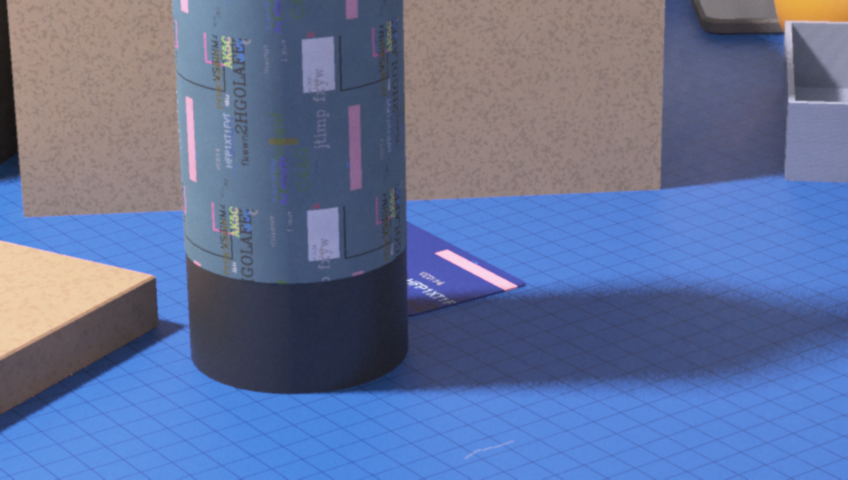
- Is it the case that the spot at [104, 151] lies farther from the camera than the spot at [222, 342]?
Options: Yes | No
- Yes
- Is the spot at [318, 140] more remote from the camera than the spot at [531, 135]?
Options: Yes | No
- No
- Quick one: depth of the spot at [602, 41]?
Options: 62.0 cm | 144.7 cm | 40.5 cm | 94.7 cm
- 94.7 cm
- Measure the spot at [531, 135] to the spot at [299, 10], straight line.
Options: 11.9 cm | 23.5 cm
- 23.5 cm
- How far off is the spot at [299, 10] from whoever took this picture?
Options: 126.0 cm | 74.0 cm
- 74.0 cm
- Judge whether the spot at [615, 50] lies more than 60 cm away from the camera.
Options: Yes | No
- Yes
